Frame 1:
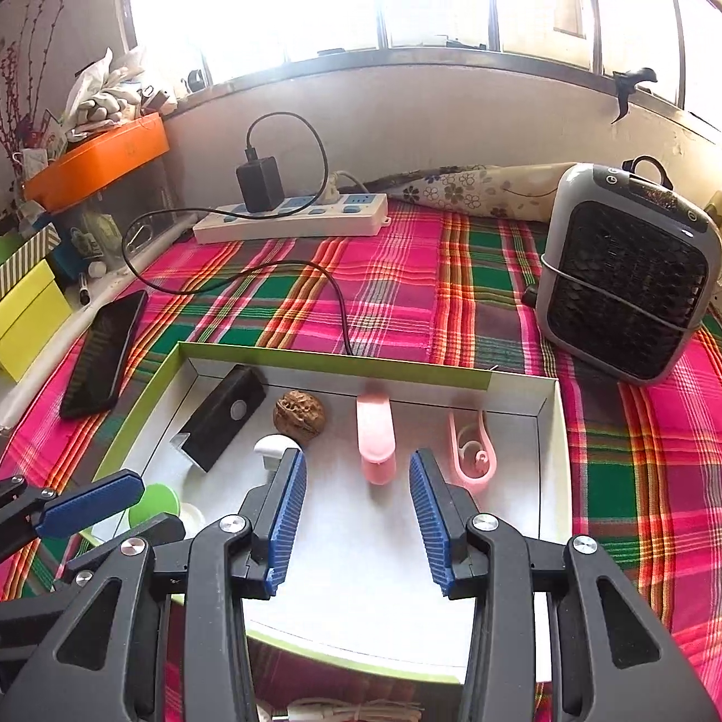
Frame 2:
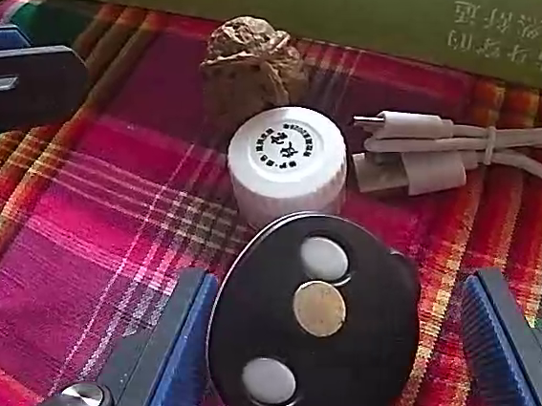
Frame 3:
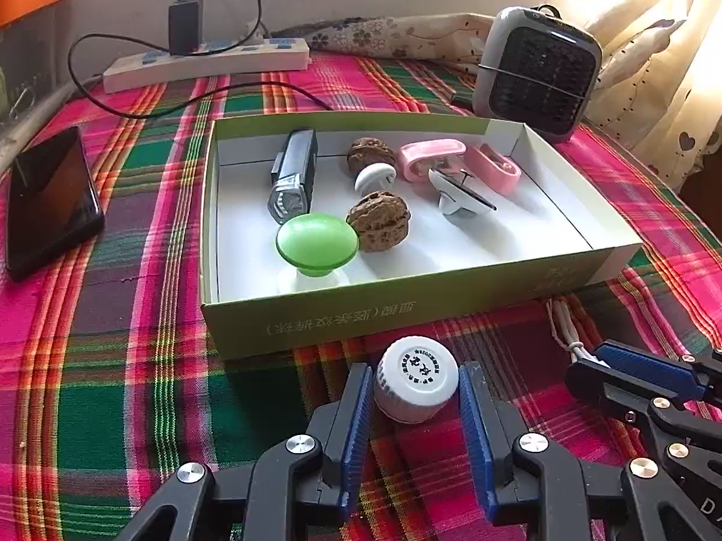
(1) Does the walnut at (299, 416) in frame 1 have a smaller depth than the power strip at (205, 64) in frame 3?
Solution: yes
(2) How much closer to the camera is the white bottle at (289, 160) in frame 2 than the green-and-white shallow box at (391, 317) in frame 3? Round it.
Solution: 2cm
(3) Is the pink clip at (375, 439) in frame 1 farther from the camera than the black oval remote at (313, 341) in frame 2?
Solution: yes
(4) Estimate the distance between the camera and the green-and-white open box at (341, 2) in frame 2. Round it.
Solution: 16cm
